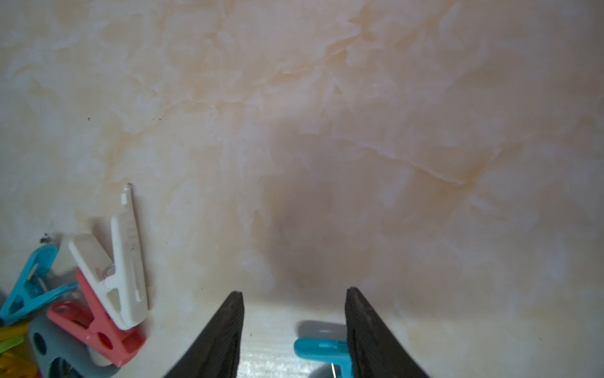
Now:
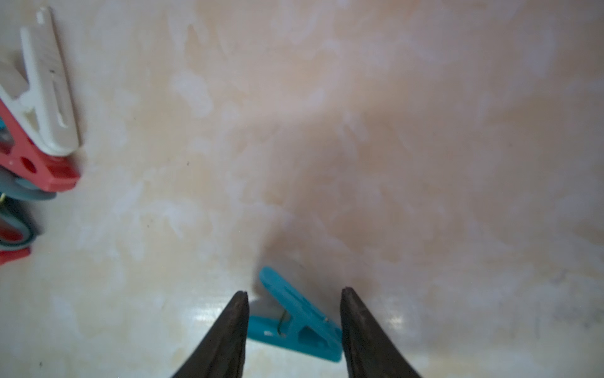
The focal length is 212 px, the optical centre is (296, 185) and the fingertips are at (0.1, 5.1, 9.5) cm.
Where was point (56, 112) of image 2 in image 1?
[134, 289]
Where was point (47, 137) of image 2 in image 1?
[126, 317]
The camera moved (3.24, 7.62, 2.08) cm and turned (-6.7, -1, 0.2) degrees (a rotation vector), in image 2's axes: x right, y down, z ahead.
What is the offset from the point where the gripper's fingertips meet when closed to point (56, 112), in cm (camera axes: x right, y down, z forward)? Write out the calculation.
Match in image 1: (134, 289)
Lens distortion: small
Without the rotation = (134, 289) rotated by (6.7, 1, -0.2) degrees = (148, 259)
Shift in y = 259 - 112 = 147 px
Pixels from centre = 259 - 185 = 74 px
Depth = (focal length * move down - pixels from centre * move ahead) / shift = (212 * 7.62 - 74 * 2.08) / 147 = (1615.44 - 153.92) / 147 = 1461.52 / 147 = 9.9 cm
Right of the camera: about -11.3 cm
Down from the camera: about -3.2 cm
From the fingertips = (right, down, depth) - fingertips = (-11.3, -3.2, 9.9) - (0.1, 5.1, 9.5) = (-11.4, -8.3, 0.4) cm
Is that point where the fingertips would close? no
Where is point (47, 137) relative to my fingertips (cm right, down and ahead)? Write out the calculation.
Match in image 1: (126, 317)
Lens distortion: small
Without the rotation = (126, 317) rotated by (6.7, 1, -0.2) degrees = (143, 284)
Shift in y = 284 - 137 = 147 px
Pixels from centre = 284 - 185 = 99 px
Depth = (focal length * move down - pixels from centre * move ahead) / shift = (212 * 7.62 - 99 * 2.08) / 147 = (1615.44 - 205.92) / 147 = 1409.52 / 147 = 9.6 cm
Right of the camera: about -11.3 cm
Down from the camera: about -2.0 cm
From the fingertips = (right, down, depth) - fingertips = (-11.3, -2.0, 9.6) - (0.1, 5.1, 9.5) = (-11.4, -7.1, 0.1) cm
Is that point where the fingertips would close? no
